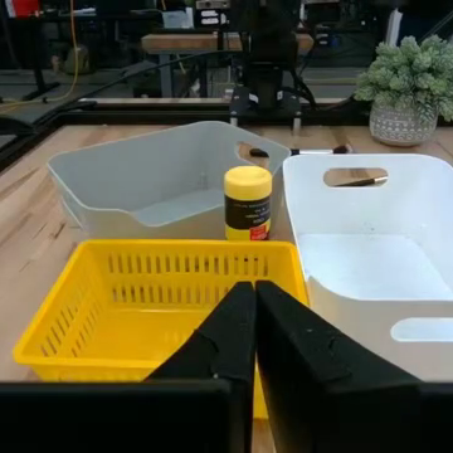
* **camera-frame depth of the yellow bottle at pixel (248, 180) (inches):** 11
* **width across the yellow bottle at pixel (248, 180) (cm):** 3
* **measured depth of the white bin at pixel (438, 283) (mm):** 330
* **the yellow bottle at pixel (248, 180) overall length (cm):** 5
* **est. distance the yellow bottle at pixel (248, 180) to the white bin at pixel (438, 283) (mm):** 182
